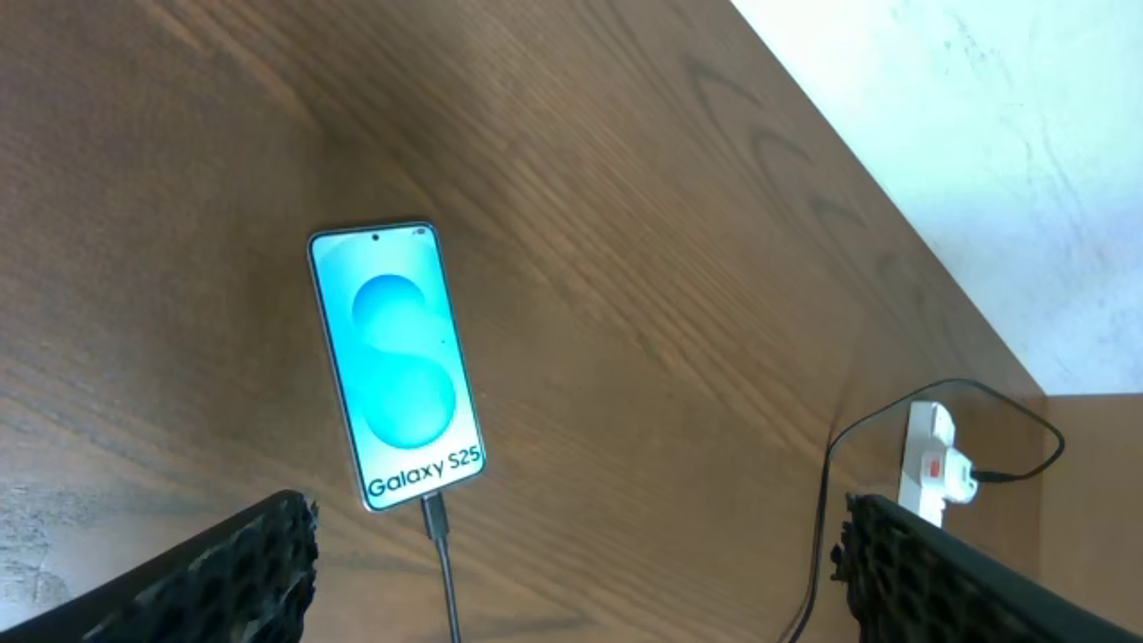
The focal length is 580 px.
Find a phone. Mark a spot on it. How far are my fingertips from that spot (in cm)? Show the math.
Where the fingertips would meet: pixel (570, 528), depth ~ 9.5 cm
Phone: pixel (379, 267), depth ~ 30.7 cm
Forward = object depth - fingertip depth = 30.7 - 9.5 = 21.2 cm
Right of the fingertips ~ -10.3 cm
Down from the fingertips ~ -6.3 cm
Distance = sqrt(forward**2 + right**2 + down**2) = sqrt(21.2**2 + (-10.3)**2 + (-6.3)**2) = 24.4 cm
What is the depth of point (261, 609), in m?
0.08
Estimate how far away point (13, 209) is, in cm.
23.0
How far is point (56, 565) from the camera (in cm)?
22.8
